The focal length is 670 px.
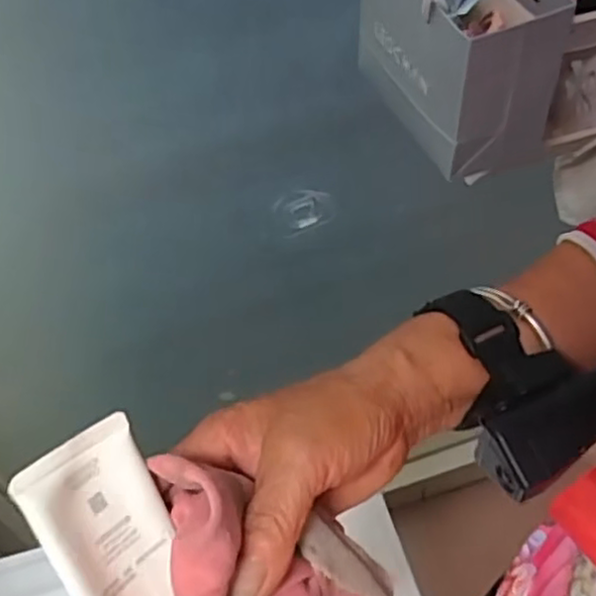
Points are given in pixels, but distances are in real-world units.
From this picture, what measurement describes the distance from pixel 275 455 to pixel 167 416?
66.8 cm

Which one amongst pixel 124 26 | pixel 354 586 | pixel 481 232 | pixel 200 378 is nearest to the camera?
pixel 354 586

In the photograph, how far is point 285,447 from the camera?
10.21 inches

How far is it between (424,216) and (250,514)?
50.2cm

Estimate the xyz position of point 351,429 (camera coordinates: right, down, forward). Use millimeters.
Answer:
(21, 52, 274)

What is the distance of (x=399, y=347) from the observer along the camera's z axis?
30.1 cm

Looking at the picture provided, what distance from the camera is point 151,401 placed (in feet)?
2.86

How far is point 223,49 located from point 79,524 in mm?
388

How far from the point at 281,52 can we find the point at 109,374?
1.507ft

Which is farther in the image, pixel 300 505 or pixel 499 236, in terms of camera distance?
pixel 499 236

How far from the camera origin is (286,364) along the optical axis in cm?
87.2

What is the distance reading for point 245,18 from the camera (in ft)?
1.62

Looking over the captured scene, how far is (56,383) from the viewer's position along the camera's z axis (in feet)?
2.59

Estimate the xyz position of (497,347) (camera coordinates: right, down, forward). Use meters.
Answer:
(0.090, 0.021, 0.312)

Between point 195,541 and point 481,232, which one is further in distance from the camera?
point 481,232

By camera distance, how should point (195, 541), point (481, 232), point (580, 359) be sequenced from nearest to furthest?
1. point (195, 541)
2. point (580, 359)
3. point (481, 232)

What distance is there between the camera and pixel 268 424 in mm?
275

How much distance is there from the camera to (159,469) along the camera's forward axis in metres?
0.25

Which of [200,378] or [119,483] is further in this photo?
[200,378]

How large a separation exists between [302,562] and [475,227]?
0.52 m

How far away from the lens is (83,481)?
0.23 metres

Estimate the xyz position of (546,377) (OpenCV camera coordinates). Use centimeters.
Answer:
(10.8, 3.4, 30.0)

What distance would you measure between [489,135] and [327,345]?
46.9cm
